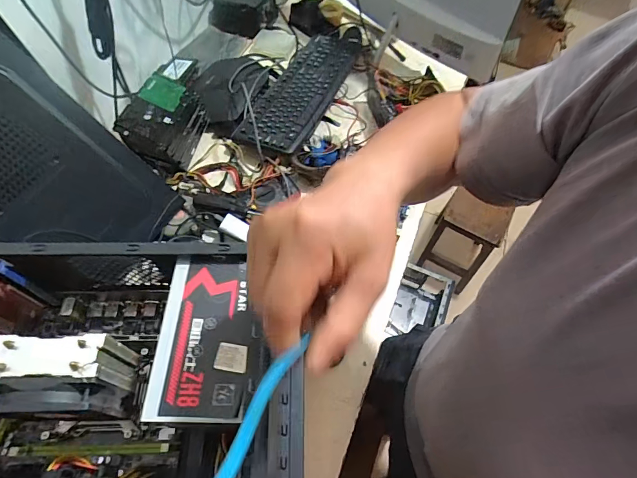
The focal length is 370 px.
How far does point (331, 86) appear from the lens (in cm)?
84.6

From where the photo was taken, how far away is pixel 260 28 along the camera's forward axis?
973 mm

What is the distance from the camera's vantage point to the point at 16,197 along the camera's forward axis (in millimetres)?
526

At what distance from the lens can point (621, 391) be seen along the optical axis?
0.644ft

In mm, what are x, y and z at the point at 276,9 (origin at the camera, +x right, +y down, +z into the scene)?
(-108, -593, 955)

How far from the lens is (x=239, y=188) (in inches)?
28.12

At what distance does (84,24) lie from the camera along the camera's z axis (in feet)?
2.041

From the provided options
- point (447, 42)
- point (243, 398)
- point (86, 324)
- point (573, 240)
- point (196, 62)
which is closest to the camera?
point (573, 240)

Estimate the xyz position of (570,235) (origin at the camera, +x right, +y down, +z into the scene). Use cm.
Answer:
(16.3, -0.2, 23.9)

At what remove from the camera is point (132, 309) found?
0.442 m

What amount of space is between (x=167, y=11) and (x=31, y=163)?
1.557 ft

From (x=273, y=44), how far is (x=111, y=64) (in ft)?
1.352

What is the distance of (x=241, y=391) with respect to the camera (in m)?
0.275

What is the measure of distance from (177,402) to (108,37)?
0.645m

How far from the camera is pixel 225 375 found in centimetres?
28.3

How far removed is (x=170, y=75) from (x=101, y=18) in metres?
0.256

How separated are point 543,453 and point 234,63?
3.143 ft

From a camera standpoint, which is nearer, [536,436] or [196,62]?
[536,436]

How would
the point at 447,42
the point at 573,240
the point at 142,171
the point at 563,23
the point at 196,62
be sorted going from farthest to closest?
the point at 563,23, the point at 196,62, the point at 447,42, the point at 142,171, the point at 573,240

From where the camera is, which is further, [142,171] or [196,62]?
[196,62]

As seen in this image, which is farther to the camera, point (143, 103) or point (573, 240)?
point (143, 103)

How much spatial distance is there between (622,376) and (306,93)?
78.7 cm

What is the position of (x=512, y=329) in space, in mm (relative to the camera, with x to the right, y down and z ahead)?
(144, 67, 275)
